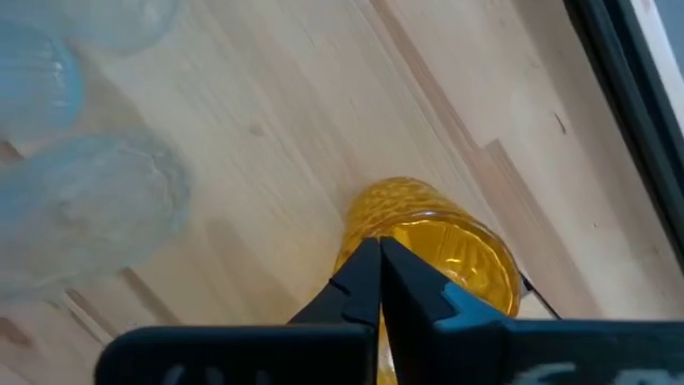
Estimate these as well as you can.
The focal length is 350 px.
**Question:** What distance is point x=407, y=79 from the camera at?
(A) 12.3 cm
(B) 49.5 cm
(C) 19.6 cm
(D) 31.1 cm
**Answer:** C

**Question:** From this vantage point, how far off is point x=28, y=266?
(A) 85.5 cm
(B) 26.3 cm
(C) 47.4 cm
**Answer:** B

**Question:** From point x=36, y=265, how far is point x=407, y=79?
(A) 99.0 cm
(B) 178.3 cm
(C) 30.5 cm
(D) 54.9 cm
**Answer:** C

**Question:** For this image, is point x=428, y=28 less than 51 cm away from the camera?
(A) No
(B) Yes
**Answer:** B

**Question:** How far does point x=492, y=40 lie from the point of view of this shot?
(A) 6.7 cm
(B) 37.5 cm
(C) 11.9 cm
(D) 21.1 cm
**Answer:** D

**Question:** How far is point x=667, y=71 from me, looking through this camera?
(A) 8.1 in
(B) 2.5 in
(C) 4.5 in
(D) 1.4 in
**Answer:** A

